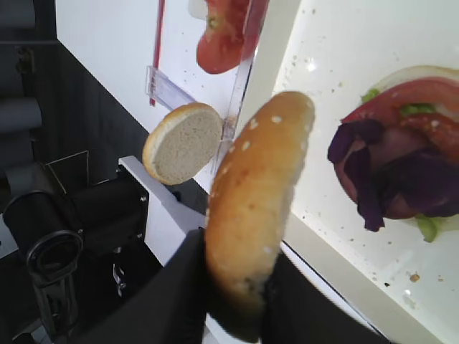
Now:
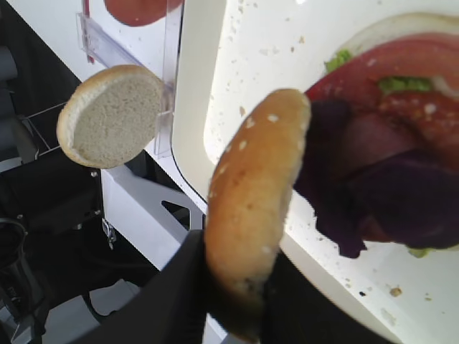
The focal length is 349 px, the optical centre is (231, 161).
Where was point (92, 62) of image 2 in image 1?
[153, 105]
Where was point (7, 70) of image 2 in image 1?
[32, 119]
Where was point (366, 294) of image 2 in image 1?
[390, 284]
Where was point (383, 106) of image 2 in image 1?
[403, 123]
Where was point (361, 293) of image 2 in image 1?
[385, 284]
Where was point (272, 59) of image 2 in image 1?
[316, 98]
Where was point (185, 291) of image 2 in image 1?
on the gripper
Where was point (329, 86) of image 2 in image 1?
[364, 111]
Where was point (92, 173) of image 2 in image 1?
[141, 198]
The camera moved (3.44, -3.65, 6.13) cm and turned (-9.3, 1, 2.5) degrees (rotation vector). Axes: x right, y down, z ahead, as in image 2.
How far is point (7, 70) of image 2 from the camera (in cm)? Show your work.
Match in image 1: (32, 119)
Lens distortion: small
With the camera's turn undone = (32, 119) rotated by (9.3, -1, -2.5) degrees = (14, 69)
Disparity in x = 14 - 7 = 7 px, too small to triangulate
Depth by eye ≈ 344.2 cm
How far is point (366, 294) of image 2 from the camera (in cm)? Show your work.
Match in image 1: (390, 284)
Lens distortion: small
With the camera's turn undone = (390, 284) rotated by (9.3, -1, -2.5) degrees = (380, 216)
Disparity in y = 216 - 294 = -78 px
Pixels from centre = 216 - 161 = 55 px
Depth = (focal length · move down - pixels from centre · move ahead) / disparity = (349 · (-3.65) - 55 · 6.13) / (-78) = (-1273.85 - 337.15) / (-78) = -1611 / (-78) = 20.7 cm
